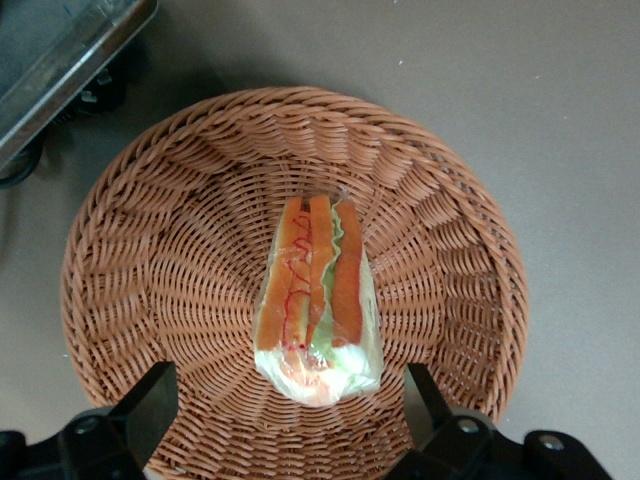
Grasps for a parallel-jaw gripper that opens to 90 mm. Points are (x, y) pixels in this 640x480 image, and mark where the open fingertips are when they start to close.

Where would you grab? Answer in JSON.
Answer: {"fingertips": [[242, 338], [385, 299]]}

